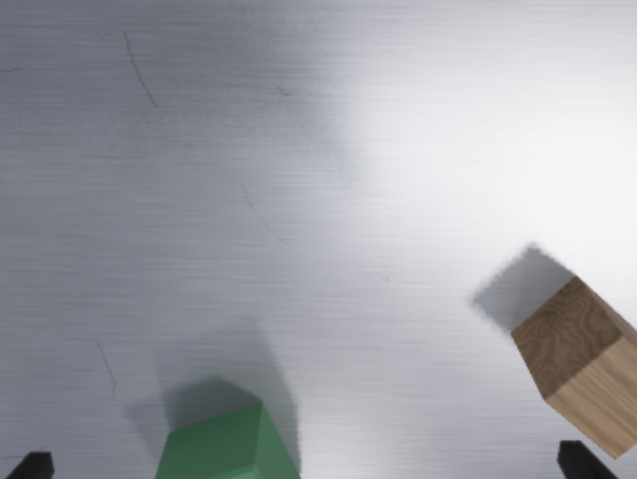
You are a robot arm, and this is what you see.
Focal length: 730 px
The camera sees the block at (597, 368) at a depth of 210 mm.
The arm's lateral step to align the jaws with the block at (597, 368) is 84 mm right.
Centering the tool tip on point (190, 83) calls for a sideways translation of 33 mm left.
